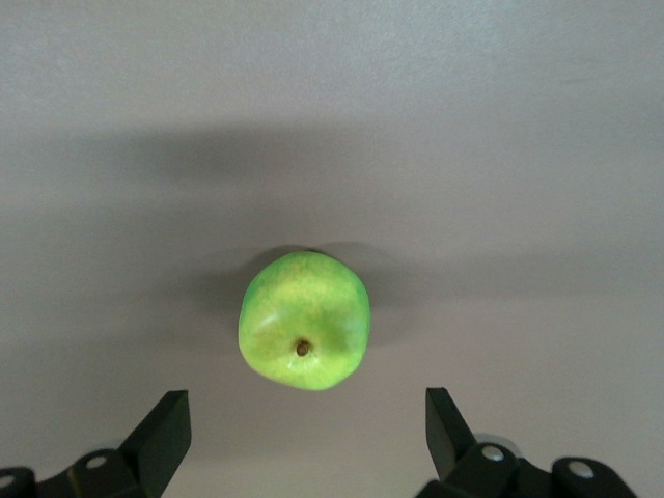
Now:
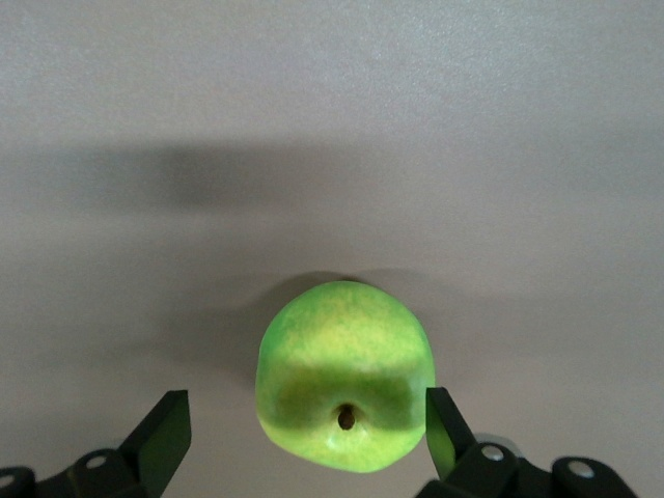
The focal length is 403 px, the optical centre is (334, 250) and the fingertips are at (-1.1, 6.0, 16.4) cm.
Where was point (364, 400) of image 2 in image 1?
[312, 334]
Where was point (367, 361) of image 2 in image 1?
[313, 306]
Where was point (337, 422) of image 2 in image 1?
[295, 351]
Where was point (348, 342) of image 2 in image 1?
[299, 293]
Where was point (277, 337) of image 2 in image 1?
[252, 292]
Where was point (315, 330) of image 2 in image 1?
[277, 285]
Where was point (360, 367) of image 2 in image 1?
[307, 310]
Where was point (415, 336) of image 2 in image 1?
[351, 289]
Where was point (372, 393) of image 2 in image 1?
[317, 328]
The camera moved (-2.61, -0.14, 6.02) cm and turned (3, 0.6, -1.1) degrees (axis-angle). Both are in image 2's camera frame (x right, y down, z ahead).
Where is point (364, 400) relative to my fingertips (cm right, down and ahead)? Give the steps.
Match in image 1: (312, 334)
Lens distortion: small
Without the rotation = (312, 334) rotated by (-3, -0.6, 1.1) degrees = (306, 356)
Parallax in x = 306 - 364 = -58 px
Pixels from centre = 306 - 334 = -28 px
Depth = (focal length × move right - pixels from centre × move ahead) / parallax = (403 × (-2.61) - (-28) × 6.02) / (-58) = (-1051.83 - (-168.56)) / (-58) = -883.27 / (-58) = 15.2 cm
Right of the camera = (x - centre x) × depth / focal length = (364 - 334) × 15.2 / 403 = 1.1 cm
Down from the camera = (y - centre y) × depth / focal length = (400 - 250) × 15.2 / 403 = 5.7 cm
Offset = (right, down, depth) - fingertips = (1.1, 5.7, 15.2) - (-1.1, 6.0, 16.4) = (2.2, -0.3, -1.2) cm
Would closing now pinch that exact spot? maybe
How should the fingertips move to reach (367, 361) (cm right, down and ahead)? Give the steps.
Match in image 1: (313, 306)
Lens distortion: small
Without the rotation = (313, 306) rotated by (-3, -0.6, 1.1) degrees = (307, 327)
Parallax in x = 307 - 367 = -60 px
Pixels from centre = 307 - 334 = -27 px
Depth = (focal length × move right - pixels from centre × move ahead) / parallax = (403 × (-2.61) - (-27) × 6.02) / (-60) = (-1051.83 - (-162.54)) / (-60) = -889.29 / (-60) = 14.8 cm
Right of the camera = (x - centre x) × depth / focal length = (367 - 334) × 14.8 / 403 = 1.2 cm
Down from the camera = (y - centre y) × depth / focal length = (361 - 250) × 14.8 / 403 = 4.1 cm
Offset = (right, down, depth) - fingertips = (1.2, 4.1, 14.8) - (-1.1, 6.0, 16.4) = (2.3, -1.9, -1.6) cm
Would closing now pinch that exact spot? no
